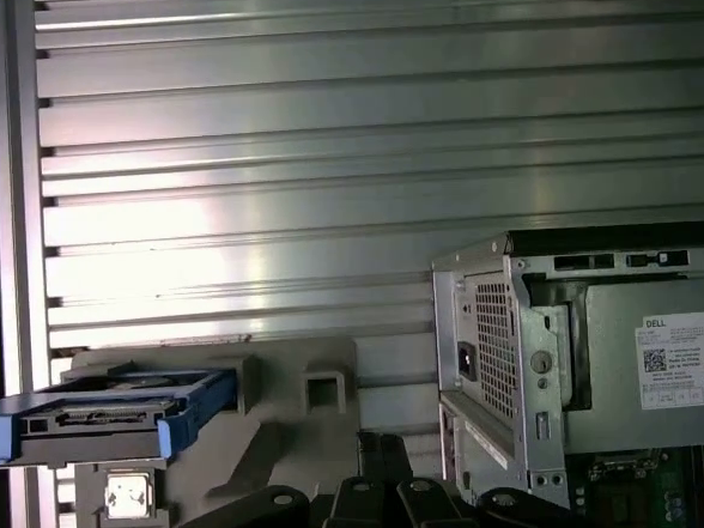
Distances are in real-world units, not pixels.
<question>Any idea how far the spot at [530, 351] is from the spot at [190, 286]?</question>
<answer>10.3 inches</answer>
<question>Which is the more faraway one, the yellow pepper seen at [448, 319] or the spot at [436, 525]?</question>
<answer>not in the image</answer>
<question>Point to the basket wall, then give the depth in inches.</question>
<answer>can't see any basket wall</answer>
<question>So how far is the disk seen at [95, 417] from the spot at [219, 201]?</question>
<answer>7.9 inches</answer>
